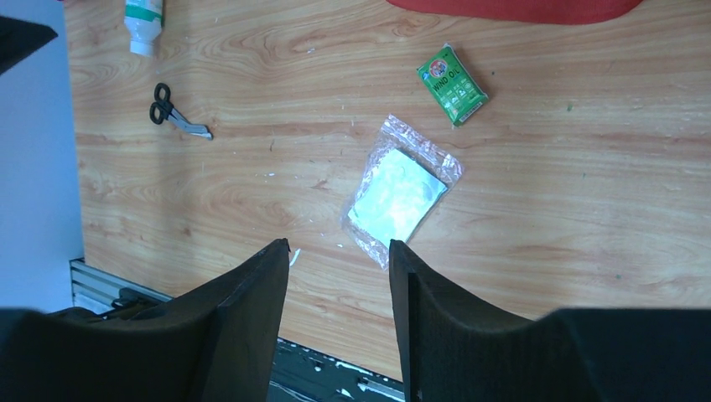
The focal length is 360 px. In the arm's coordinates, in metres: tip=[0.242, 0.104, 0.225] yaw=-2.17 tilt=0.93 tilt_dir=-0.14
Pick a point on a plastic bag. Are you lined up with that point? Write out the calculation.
Plastic bag: pixel (413, 172)
Spot straight below the gripper: (463, 207)
Offset right in the picture ~ -0.046 m
Offset up in the picture ~ 0.032 m
Picture right, in the arm's axes = (cos(yaw), sin(yaw)) = (cos(-2.17), sin(-2.17)) = (-0.564, -0.826)
Picture up, in the arm's axes = (-sin(yaw), cos(yaw)) = (0.826, -0.564)
Move = offset right * picture right + offset up * picture up = -0.046 * (-0.564, -0.826) + 0.032 * (0.826, -0.564) = (0.052, 0.020) m
Goal = tip + move = (0.242, 0.104) + (0.052, 0.020) = (0.294, 0.124) m
Distance to move = sqrt(0.052**2 + 0.020**2) = 0.056 m
Lined up (within 0.02 m)? 0.056 >= 0.02, so no
